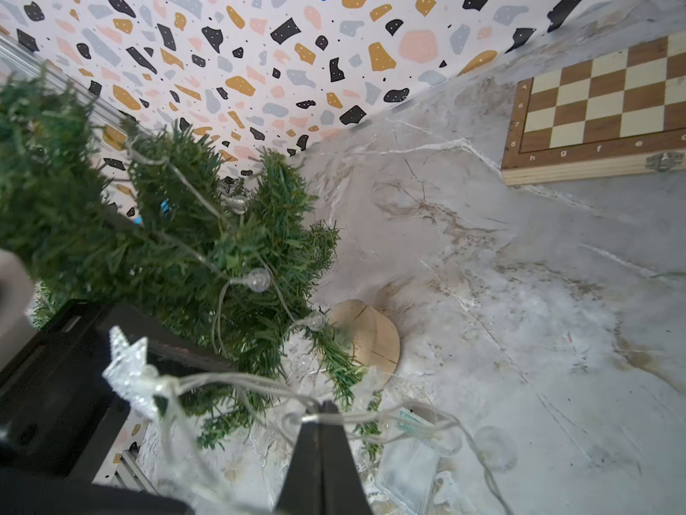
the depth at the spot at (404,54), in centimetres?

48.9 cm

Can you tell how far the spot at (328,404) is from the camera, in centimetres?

9.3 cm

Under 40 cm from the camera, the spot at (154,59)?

No

